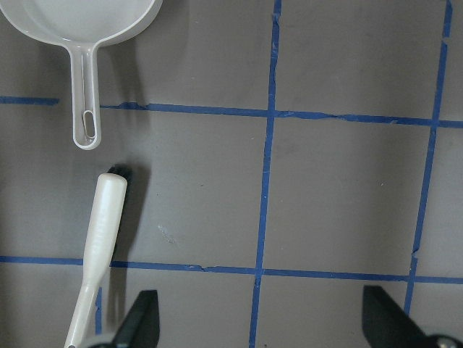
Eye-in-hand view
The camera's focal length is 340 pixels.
to get to the handle located at (84, 72), which way does the gripper go and how far on each axis left 19.3 cm / up 15.3 cm / forward 26.5 cm
